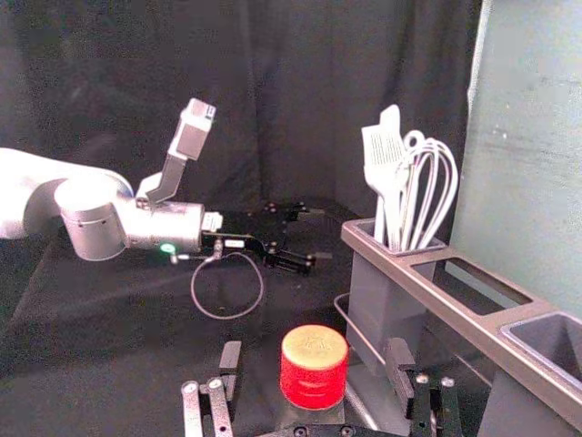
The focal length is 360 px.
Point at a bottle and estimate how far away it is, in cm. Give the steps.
Position in the image: (313, 368)
Endpoints: (280, 375), (345, 379)
Size in the image = sqrt((345 - 280)^2 + (379 - 375)^2) = 65 px
Actual size ≈ 2.7 cm
Depth = focal length * actual size / size in the image = 360 * 2.7 / 65 = 15.0 cm
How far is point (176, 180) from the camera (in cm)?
35.3
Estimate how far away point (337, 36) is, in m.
0.78
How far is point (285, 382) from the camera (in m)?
0.15
